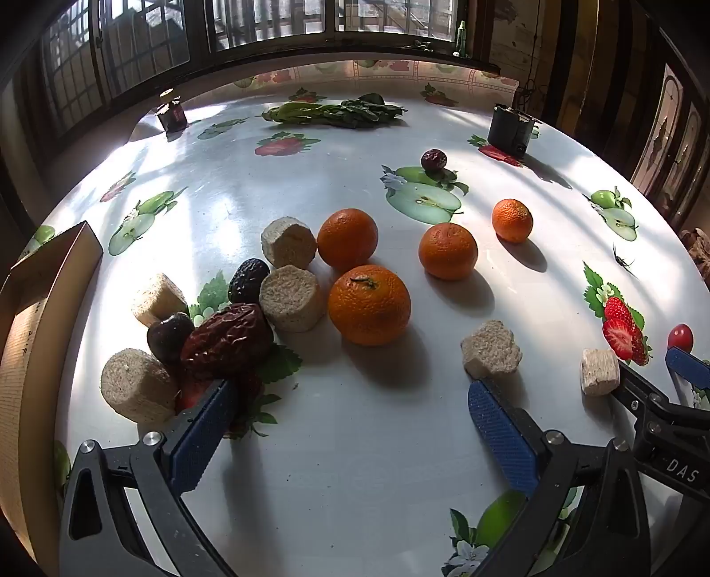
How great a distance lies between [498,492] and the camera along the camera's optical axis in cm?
8.2

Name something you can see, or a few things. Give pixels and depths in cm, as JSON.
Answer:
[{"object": "table", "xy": [356, 465], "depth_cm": 9.3}]

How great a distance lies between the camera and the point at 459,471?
0.090 metres

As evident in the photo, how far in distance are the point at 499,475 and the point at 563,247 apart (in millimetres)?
179

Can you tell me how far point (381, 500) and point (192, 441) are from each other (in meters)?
0.072

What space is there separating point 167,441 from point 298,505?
56mm

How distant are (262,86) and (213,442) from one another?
627 millimetres

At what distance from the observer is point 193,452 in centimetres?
6.5

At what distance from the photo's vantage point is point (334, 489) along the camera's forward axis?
8.7cm

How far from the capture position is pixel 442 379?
11.5cm

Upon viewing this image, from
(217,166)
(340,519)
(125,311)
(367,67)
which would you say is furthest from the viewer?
(367,67)

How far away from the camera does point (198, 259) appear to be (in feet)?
0.523

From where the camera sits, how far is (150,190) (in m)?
0.233

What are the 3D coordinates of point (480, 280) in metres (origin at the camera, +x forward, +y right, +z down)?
(0.149, 0.074, -0.011)

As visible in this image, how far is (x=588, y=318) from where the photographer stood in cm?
13.0

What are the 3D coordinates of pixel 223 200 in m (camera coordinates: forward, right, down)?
(0.201, -0.109, -0.083)

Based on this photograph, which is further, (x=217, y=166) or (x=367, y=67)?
(x=367, y=67)

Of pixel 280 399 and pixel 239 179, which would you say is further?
pixel 239 179
